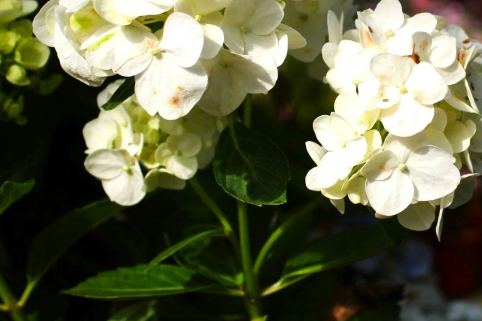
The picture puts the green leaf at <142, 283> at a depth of 24.1in.
